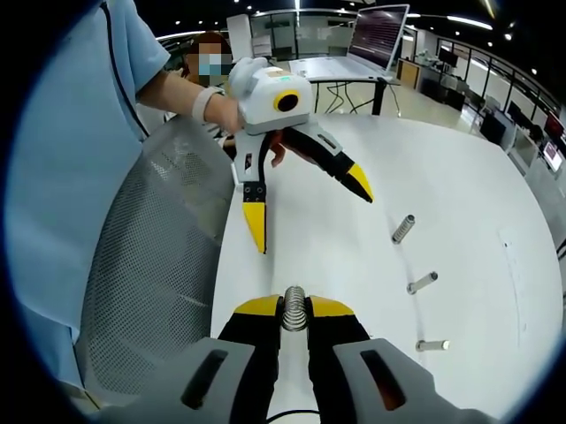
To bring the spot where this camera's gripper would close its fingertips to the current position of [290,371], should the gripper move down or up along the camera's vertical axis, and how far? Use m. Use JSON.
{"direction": "down", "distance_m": 0.120}

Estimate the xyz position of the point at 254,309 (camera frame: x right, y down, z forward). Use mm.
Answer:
(-19, 50, 90)

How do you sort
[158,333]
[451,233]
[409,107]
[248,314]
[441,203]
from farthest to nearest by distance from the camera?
[409,107] > [441,203] > [451,233] > [158,333] > [248,314]

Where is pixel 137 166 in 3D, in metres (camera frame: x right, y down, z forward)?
(-0.211, -0.068, 0.188)

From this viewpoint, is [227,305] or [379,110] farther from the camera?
[379,110]

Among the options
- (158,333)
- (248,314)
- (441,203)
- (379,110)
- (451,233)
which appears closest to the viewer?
(248,314)

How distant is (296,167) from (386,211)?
0.612 feet

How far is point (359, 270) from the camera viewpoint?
0.229m

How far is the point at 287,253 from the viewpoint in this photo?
0.254m

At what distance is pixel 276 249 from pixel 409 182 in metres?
0.285

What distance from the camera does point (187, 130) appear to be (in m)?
0.269

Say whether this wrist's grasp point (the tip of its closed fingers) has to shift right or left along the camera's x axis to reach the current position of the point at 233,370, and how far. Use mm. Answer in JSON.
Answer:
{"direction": "left", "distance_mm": 22}

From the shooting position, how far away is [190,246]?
249 mm

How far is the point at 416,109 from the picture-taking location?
2283 mm

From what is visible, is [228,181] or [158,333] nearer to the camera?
[158,333]

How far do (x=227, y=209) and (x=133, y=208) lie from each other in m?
0.178

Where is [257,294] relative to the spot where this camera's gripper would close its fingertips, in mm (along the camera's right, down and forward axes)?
(-46, 40, 97)

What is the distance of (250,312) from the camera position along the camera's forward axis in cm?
8.6

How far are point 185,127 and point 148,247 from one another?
210 millimetres

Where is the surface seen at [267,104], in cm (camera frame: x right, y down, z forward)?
(-2.2, -10.5, 15.4)

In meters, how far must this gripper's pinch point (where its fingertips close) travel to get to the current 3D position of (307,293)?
0.101

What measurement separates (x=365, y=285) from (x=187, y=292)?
0.243 metres

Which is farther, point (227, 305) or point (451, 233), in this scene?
point (451, 233)

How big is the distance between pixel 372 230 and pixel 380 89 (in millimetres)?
595

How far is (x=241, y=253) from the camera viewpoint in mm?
259

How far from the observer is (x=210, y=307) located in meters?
0.240

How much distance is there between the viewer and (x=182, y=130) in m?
0.259
